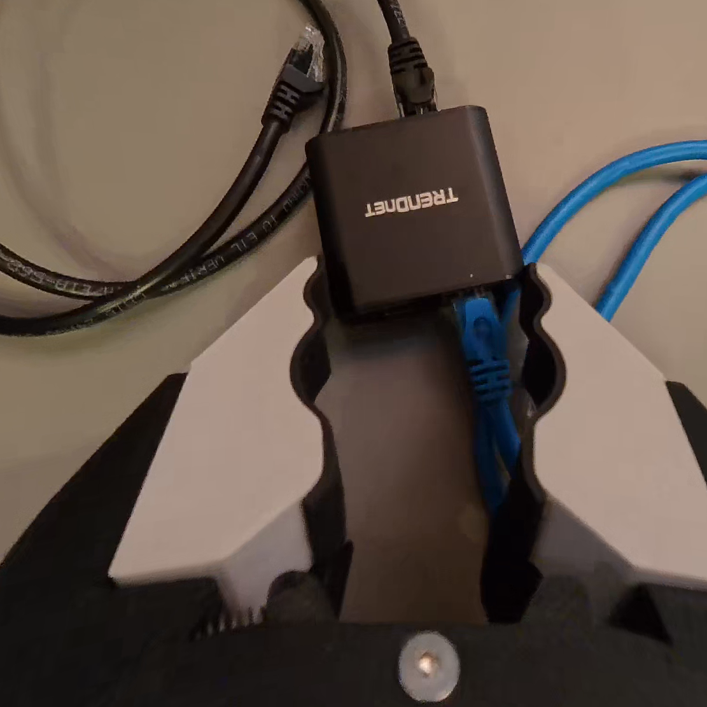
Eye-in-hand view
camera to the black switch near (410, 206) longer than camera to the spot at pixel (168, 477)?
Yes

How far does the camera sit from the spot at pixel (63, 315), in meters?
0.158

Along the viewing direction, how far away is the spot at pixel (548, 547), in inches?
2.8

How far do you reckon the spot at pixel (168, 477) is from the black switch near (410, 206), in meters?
0.089

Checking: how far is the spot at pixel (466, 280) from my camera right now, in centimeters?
12.9

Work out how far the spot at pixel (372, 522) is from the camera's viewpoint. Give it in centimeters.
14.8

